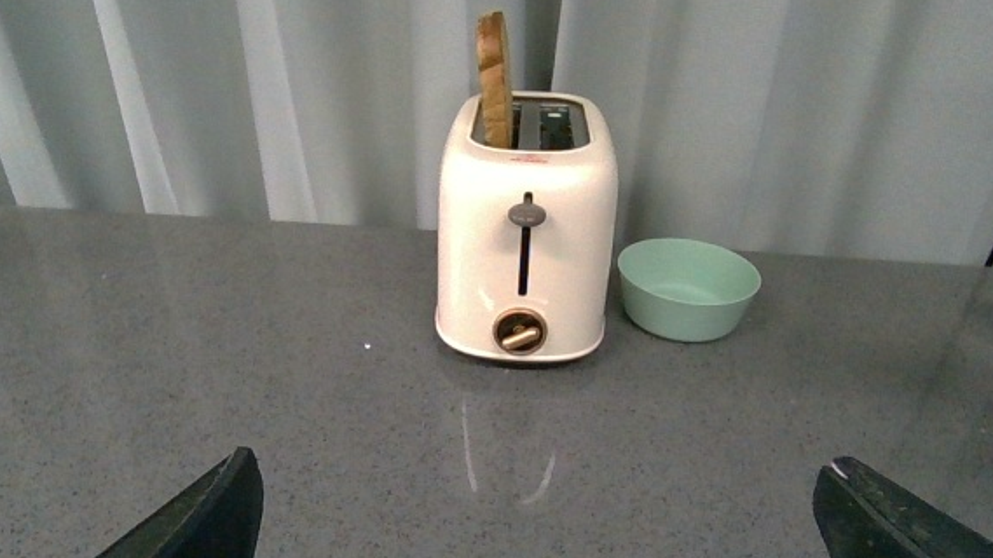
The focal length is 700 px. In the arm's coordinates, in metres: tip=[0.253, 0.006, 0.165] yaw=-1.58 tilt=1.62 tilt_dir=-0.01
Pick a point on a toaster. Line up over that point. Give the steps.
Toaster: at (527, 208)
Going straight down, the gripper lands: below the picture
Offset right in the picture ≈ 0.030 m
Offset up in the picture ≈ 0.356 m
Picture right, in the arm's axes = (cos(yaw), sin(yaw)) = (cos(-1.58), sin(-1.58)) = (-0.009, -1.000)
Picture up, in the arm's axes = (-sin(yaw), cos(yaw)) = (1.000, -0.009)
Move = offset right × picture right + offset up × picture up = 0.030 × (-0.009, -1.000) + 0.356 × (1.000, -0.009) = (0.356, -0.033) m
Goal = tip + move = (0.253, 0.006) + (0.356, -0.033) = (0.609, -0.027) m
Distance to move = √(0.356² + (-0.033)²) = 0.358 m
Lined up before moving (within 0.02 m)? 0.358 ≥ 0.02, so no
